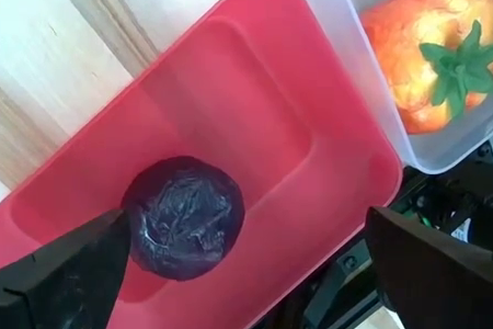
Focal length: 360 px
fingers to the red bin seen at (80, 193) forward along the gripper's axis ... 8.6 cm.
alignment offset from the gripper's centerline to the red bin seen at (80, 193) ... Left: 8.7 cm, down: 3.1 cm.
